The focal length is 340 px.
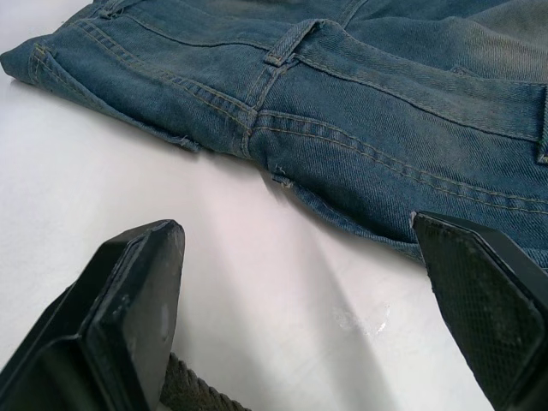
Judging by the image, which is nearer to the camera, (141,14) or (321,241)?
(321,241)

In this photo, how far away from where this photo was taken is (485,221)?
5.56 inches

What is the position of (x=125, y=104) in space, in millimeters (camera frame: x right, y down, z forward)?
(-91, -59, 203)

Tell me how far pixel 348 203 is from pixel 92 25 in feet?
0.789

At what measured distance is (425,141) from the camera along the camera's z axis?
0.164 metres

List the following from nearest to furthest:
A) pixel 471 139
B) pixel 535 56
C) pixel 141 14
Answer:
pixel 471 139, pixel 535 56, pixel 141 14

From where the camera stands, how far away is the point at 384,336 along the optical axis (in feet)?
0.417

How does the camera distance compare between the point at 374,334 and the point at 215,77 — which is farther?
the point at 215,77

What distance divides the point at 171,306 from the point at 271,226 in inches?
3.16

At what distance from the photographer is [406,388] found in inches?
4.58

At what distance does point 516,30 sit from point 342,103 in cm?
15.2

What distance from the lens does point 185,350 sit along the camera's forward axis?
0.129 metres

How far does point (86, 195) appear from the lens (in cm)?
17.6

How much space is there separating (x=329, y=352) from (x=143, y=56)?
0.733ft

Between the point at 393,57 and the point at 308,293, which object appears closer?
the point at 308,293

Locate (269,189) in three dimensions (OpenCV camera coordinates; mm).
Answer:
(-2, -6, 170)

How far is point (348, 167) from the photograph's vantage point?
15.5 centimetres

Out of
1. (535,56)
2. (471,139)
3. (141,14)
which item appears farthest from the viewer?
(141,14)

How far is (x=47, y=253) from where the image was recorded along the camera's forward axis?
15.7cm

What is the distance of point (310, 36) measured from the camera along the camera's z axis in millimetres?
199

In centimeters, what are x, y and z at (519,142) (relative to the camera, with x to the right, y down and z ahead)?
(12.2, -2.9, 16.4)

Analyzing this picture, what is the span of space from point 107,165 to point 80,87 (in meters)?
0.063

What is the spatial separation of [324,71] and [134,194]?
0.122 metres
